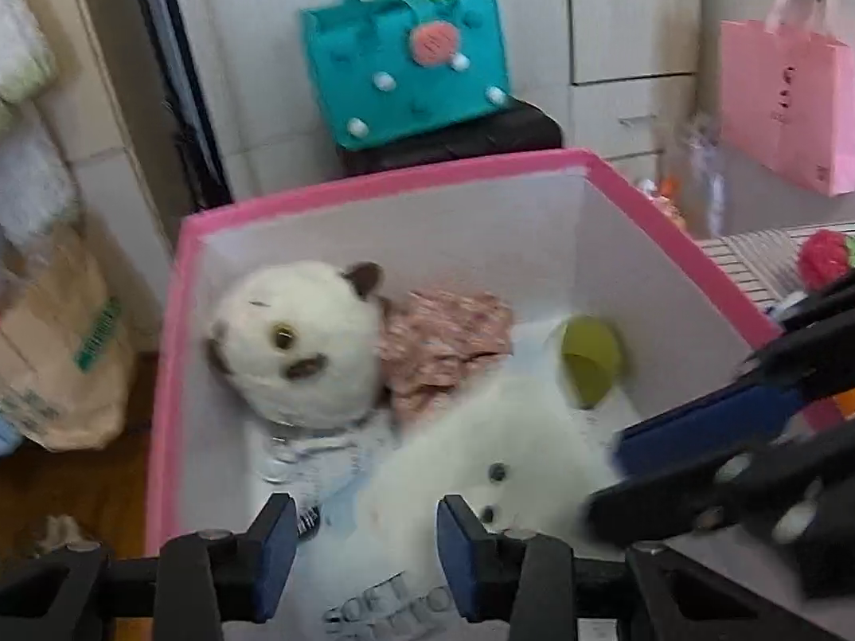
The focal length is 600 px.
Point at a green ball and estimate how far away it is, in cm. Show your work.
Pixel: (592, 357)
Opposite edges: (580, 315), (606, 395)
Size in pixels = √((606 − 580)² + (395 − 315)²) = 84 px
Physical size ≈ 4.2 cm
Distance = focal length × physical size ÷ size in pixels = 600 × 4.2 ÷ 84 = 30.0 cm
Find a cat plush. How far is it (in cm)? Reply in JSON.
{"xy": [298, 349], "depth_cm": 24.0}
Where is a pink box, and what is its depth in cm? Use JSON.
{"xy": [380, 185], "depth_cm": 26.8}
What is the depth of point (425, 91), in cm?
81.3
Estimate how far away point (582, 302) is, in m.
0.32
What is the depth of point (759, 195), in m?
0.98
